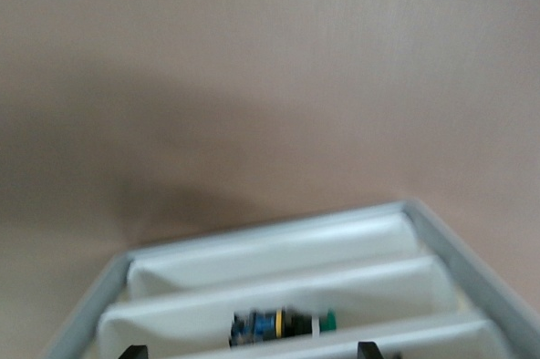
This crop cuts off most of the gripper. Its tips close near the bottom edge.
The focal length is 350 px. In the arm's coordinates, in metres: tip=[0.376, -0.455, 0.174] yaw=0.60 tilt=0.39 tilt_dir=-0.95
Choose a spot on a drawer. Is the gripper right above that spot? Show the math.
Drawer: at (284, 268)
Going straight down, the gripper lands at: (263, 198)
Gap right in the picture: about 0.017 m
Gap up in the picture: about -0.060 m
Picture right, in the arm's axes = (cos(yaw), sin(yaw)) = (cos(0.60), sin(0.60)) = (0.825, 0.565)
Picture up, in the arm's axes = (-sin(yaw), cos(yaw)) = (-0.565, 0.825)
Move = gap right * picture right + gap up * picture up = 0.017 * (0.825, 0.565) + (-0.060) * (-0.565, 0.825) = (0.048, -0.040) m
Goal = tip + move = (0.376, -0.455) + (0.048, -0.040) = (0.424, -0.495) m
Distance to move = sqrt(0.048^2 + (-0.040)^2) = 0.062 m
Lined up (within 0.02 m)? 0.062 >= 0.02, so no
